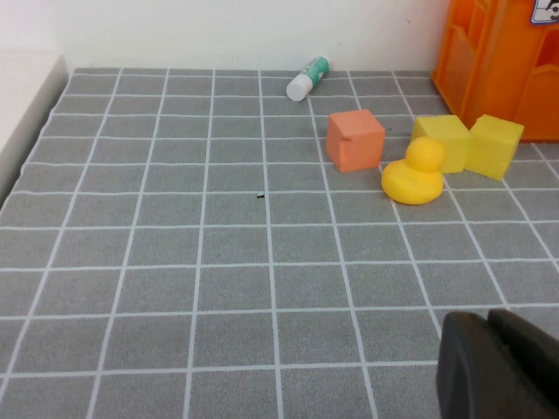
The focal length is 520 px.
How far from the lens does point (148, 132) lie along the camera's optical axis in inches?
18.98

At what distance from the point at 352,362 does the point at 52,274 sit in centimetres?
20.1

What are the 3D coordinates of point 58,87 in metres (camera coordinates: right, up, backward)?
(-0.231, 0.129, -0.549)

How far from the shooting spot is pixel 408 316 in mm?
324

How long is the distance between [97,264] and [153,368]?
9.5cm

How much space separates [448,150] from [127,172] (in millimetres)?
262

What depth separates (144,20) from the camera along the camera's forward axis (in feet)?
1.800

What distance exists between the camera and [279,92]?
0.546m

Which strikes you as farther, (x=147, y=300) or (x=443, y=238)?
(x=443, y=238)

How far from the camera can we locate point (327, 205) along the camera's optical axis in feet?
1.332

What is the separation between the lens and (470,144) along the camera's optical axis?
0.427m

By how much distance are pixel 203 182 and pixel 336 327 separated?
0.174 meters

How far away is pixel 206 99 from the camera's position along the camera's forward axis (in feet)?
1.749

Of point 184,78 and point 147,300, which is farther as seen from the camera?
point 184,78

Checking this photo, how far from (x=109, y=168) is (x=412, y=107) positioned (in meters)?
0.297

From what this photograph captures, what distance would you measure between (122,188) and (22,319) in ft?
0.435

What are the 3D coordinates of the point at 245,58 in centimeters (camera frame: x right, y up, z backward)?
(-3.8, 17.0, -57.9)

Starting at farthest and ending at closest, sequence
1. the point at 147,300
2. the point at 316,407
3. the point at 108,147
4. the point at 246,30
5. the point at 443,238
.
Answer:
the point at 246,30 → the point at 108,147 → the point at 443,238 → the point at 147,300 → the point at 316,407

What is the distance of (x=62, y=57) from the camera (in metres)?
0.571

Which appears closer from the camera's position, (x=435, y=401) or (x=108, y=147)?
(x=435, y=401)

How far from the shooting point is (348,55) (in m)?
0.580

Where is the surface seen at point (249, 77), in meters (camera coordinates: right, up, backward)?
(-0.034, 0.147, -0.572)

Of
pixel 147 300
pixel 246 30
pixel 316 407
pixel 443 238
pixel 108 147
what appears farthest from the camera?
pixel 246 30
